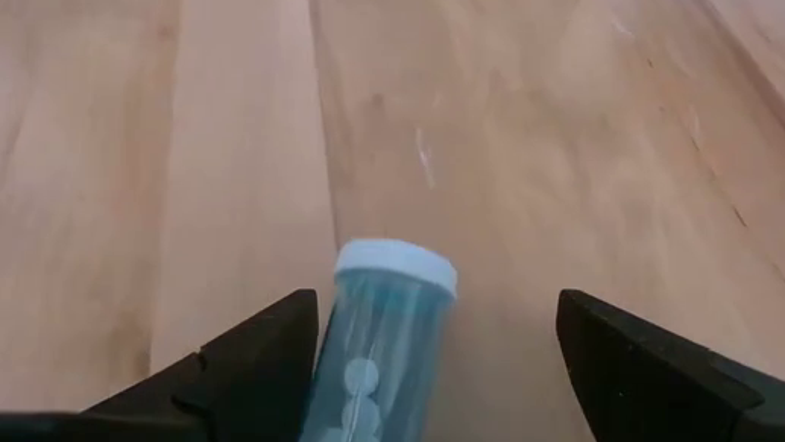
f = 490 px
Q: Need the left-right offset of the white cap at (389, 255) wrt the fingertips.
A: 1.2 cm to the left
